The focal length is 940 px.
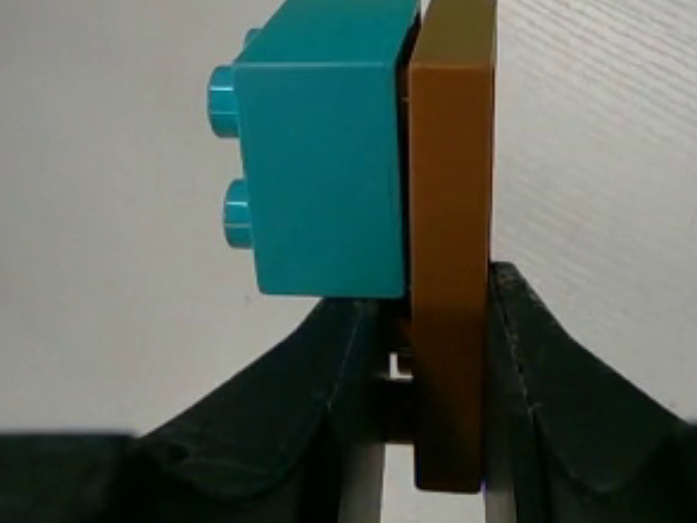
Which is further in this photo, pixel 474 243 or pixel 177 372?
pixel 177 372

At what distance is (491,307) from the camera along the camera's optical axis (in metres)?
0.118

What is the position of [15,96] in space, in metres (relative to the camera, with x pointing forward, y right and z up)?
(0.412, -0.143, 0.072)

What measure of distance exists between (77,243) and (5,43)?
0.103 metres

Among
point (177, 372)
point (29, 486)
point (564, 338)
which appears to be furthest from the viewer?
point (177, 372)

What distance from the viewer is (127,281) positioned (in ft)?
1.237

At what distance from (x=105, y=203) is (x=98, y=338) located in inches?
2.11

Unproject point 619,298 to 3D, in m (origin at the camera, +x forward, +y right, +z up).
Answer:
(0.297, 0.087, -0.012)

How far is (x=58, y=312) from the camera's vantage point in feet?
1.277

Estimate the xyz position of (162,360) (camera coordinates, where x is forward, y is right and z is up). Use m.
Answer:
(0.366, -0.069, -0.036)

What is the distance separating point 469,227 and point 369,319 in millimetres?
17

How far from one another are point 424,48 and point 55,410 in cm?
31.3

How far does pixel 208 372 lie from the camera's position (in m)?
0.358

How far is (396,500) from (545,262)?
9.3 cm

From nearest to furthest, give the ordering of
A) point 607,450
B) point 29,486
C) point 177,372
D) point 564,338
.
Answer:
point 29,486 < point 607,450 < point 564,338 < point 177,372

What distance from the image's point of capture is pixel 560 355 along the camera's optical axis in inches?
3.95

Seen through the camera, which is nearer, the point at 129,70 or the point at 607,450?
the point at 607,450

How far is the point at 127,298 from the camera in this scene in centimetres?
37.6

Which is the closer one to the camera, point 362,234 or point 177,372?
point 362,234

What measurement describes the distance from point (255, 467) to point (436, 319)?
0.052m

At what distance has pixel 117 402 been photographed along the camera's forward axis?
0.373 metres

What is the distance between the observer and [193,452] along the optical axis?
0.257ft

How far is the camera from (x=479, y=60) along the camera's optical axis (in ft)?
0.344
